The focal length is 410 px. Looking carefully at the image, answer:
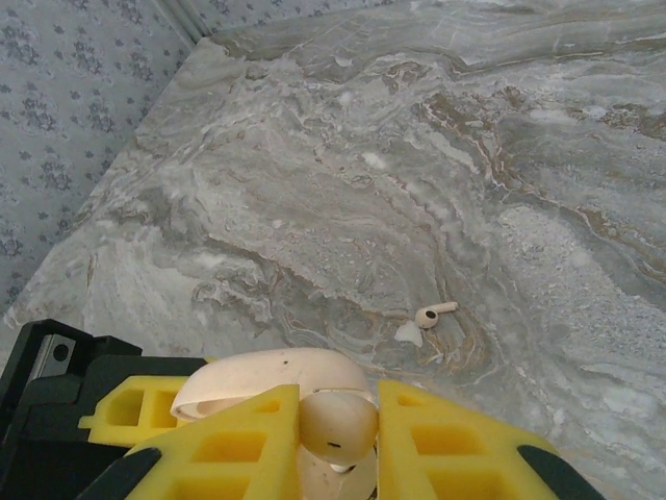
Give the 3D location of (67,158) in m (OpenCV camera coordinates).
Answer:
(-0.405, -0.139, 0.610)

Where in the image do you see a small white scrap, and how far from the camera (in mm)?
[407, 332], 299 mm

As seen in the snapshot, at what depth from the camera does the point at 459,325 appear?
28.6 centimetres

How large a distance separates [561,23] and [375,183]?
240mm

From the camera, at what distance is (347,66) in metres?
0.494

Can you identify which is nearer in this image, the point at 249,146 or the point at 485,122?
the point at 485,122

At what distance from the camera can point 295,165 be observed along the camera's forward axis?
0.441 m

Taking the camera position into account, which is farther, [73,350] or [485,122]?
[485,122]

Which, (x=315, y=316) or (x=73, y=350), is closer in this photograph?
(x=73, y=350)

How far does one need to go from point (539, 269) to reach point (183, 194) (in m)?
0.401

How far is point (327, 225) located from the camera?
38.0 centimetres

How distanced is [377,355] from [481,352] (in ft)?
0.240

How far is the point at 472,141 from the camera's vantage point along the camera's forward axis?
14.21 inches

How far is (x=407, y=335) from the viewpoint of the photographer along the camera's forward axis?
0.298 meters

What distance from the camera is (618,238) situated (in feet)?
0.892

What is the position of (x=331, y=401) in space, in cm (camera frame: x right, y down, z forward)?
(-0.1, 3.2, 8.5)

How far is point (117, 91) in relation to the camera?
656mm

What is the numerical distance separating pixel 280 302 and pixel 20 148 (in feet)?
1.561
